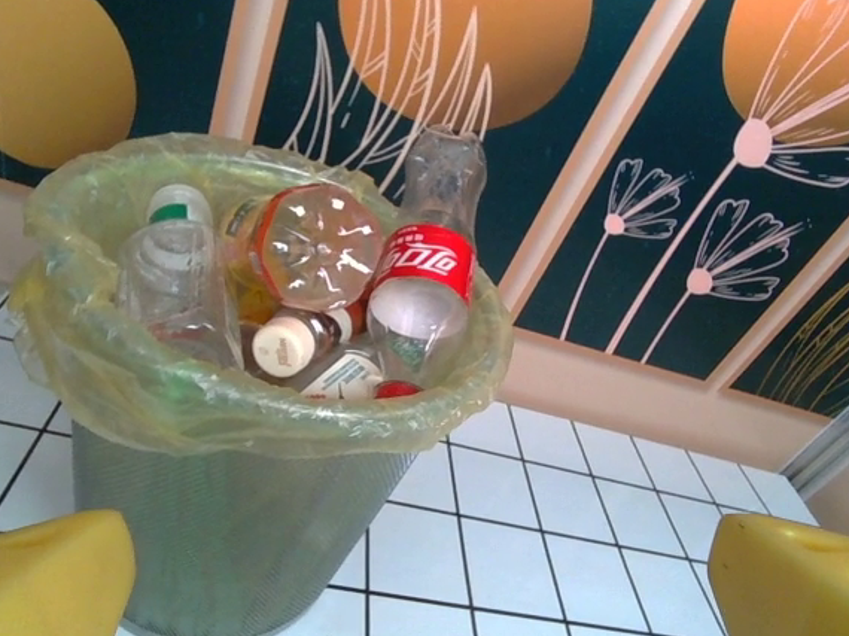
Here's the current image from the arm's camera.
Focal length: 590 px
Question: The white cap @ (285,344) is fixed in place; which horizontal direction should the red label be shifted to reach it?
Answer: Left

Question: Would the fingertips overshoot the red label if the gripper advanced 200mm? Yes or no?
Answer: No

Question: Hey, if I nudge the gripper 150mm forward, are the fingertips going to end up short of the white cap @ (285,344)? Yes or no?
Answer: Yes

